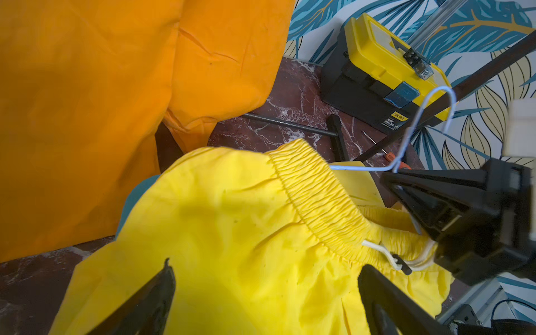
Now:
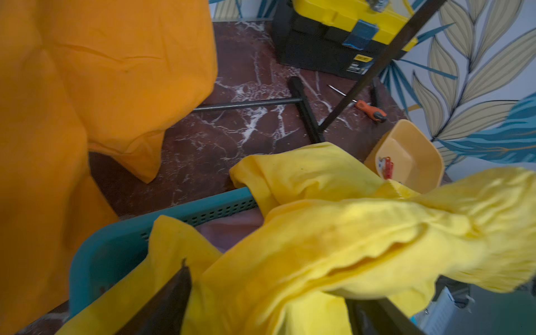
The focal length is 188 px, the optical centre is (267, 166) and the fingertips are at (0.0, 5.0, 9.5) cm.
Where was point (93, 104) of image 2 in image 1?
[180, 79]
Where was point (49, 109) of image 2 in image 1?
[157, 68]
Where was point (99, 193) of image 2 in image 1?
[155, 152]
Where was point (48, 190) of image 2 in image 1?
[125, 133]
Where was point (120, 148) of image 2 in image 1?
[183, 122]
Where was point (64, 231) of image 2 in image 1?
[122, 172]
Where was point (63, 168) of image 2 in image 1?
[142, 120]
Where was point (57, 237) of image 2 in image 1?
[115, 175]
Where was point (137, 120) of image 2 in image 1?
[204, 103]
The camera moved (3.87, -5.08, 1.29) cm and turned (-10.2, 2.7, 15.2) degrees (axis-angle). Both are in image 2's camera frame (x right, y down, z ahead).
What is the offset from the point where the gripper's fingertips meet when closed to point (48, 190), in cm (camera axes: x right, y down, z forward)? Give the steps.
Same point in image 1: (125, 133)
Lens distortion: small
Corrected for the turn = (125, 133) rotated by (10.2, -2.7, -15.2) degrees = (97, 139)
Disparity in y = 139 - 190 = -51 px
Pixels from centre = 139 - 166 = -27 px
Depth = (focal length * move down - pixels from centre * move ahead) / disparity = (188 * (-5.08) - (-27) * 1.29) / (-51) = (-955.04 - (-34.83)) / (-51) = -920.21 / (-51) = 18.0 cm
Right of the camera: about -21.1 cm
Down from the camera: about 2.2 cm
From the fingertips = (right, down, depth) - fingertips = (-21.1, 2.2, 18.0) - (0.0, 5.0, 9.5) = (-21.1, -2.8, 8.5) cm
Would closing now pinch that exact spot? no
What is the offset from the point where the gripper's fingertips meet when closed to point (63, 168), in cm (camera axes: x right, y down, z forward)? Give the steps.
Same point in image 1: (142, 120)
Lens distortion: small
Corrected for the turn = (142, 120) rotated by (10.2, -2.7, -15.2) degrees = (110, 120)
Disparity in y = 120 - 168 = -48 px
Pixels from centre = 120 - 166 = -46 px
Depth = (focal length * move down - pixels from centre * move ahead) / disparity = (188 * (-5.08) - (-46) * 1.29) / (-48) = (-955.04 - (-59.34)) / (-48) = -895.7 / (-48) = 18.7 cm
Right of the camera: about -20.5 cm
Down from the camera: about 0.2 cm
From the fingertips = (right, down, depth) - fingertips = (-20.5, 0.2, 18.7) - (0.0, 5.0, 9.5) = (-20.5, -4.8, 9.2) cm
Would closing now pinch that exact spot? no
